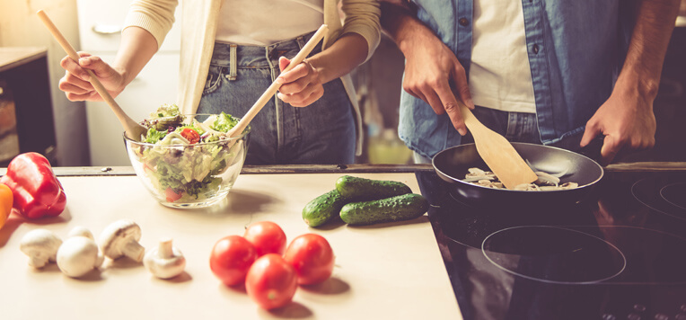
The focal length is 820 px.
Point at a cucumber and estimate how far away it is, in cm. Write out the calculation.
Pixel: (384, 209)
Opposite edges: (340, 216), (428, 204)
Size in the image = sqrt((428 - 340)**2 + (216 - 204)**2) = 89 px
True size ~ 13.1 cm
Depth = focal length * true size / size in the image = 820 * 13.1 / 89 = 120.7 cm
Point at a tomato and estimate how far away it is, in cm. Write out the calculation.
Pixel: (271, 281)
Opposite edges: (268, 253), (274, 307)
Size in the image = sqrt((274 - 268)**2 + (307 - 253)**2) = 54 px
True size ~ 6.5 cm
Depth = focal length * true size / size in the image = 820 * 6.5 / 54 = 98.7 cm
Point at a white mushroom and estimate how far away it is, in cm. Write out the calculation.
Pixel: (122, 240)
Opposite edges: (101, 234), (145, 249)
Size in the image = sqrt((145 - 101)**2 + (249 - 234)**2) = 46 px
True size ~ 6.2 cm
Depth = focal length * true size / size in the image = 820 * 6.2 / 46 = 110.5 cm
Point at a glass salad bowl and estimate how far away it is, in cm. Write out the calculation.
Pixel: (188, 164)
Opposite edges: (133, 165), (244, 161)
Size in the image = sqrt((244 - 133)**2 + (165 - 161)**2) = 111 px
True size ~ 16.5 cm
Depth = focal length * true size / size in the image = 820 * 16.5 / 111 = 121.9 cm
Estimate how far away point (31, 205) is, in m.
1.203
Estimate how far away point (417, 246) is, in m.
1.154
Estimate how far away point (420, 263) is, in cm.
110.7
